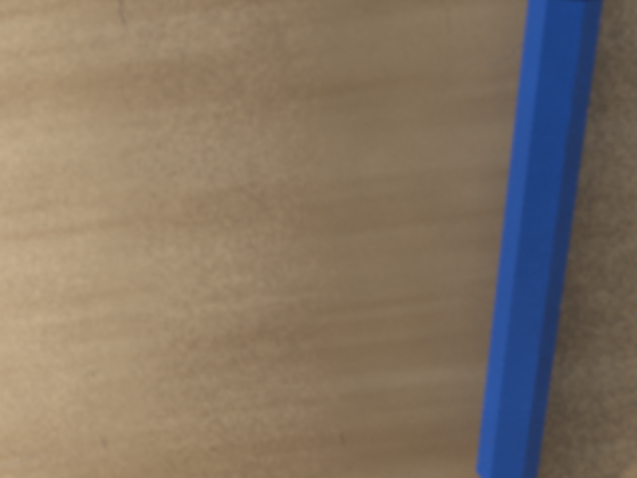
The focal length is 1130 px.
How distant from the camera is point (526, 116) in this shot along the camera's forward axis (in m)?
0.146

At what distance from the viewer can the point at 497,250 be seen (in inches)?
6.39

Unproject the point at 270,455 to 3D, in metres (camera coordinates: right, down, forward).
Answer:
(-0.007, 0.035, 0.184)

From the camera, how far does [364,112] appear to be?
159 millimetres

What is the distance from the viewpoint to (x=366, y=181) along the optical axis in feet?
0.533

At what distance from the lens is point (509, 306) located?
6.14 inches

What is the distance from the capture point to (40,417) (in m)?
0.190

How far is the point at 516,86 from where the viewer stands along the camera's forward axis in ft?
0.500

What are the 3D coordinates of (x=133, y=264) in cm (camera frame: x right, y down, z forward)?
(-2.7, 0.4, 17.6)

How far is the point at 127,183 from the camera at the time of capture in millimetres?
170
